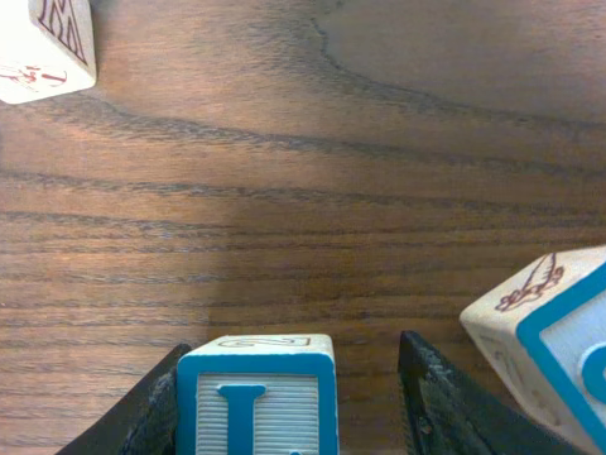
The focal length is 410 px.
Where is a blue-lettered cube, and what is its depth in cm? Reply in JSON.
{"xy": [256, 381], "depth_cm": 7.3}
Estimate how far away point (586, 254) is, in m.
0.08
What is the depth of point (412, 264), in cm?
10.7
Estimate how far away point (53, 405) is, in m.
0.11
